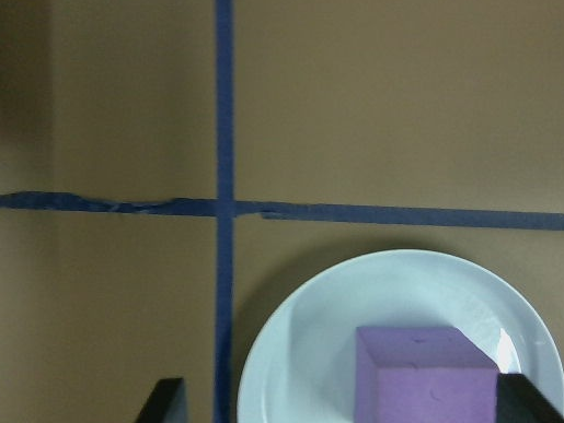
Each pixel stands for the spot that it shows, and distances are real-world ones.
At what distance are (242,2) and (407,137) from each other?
0.116 meters

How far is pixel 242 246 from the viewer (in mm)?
289

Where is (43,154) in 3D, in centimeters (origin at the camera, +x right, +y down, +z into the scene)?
(-13.1, -3.1, 28.3)

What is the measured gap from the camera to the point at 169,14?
0.273 metres

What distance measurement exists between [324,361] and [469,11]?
21.1 cm

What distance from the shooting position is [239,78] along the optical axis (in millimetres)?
277

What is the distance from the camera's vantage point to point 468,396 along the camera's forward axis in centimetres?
23.1

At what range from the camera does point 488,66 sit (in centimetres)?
27.5

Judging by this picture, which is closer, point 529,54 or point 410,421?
point 410,421

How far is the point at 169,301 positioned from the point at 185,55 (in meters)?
0.138

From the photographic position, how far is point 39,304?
11.58 inches

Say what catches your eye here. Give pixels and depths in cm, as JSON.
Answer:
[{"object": "pale-blue plate", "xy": [309, 357], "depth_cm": 29.0}, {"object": "purple block", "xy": [424, 395], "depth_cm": 23.2}]

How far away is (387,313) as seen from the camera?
0.288 m

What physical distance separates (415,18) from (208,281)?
0.611 feet

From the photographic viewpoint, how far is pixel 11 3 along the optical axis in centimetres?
27.3

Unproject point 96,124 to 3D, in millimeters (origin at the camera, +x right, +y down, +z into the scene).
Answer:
(-101, -48, 281)

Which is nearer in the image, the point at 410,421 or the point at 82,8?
the point at 410,421
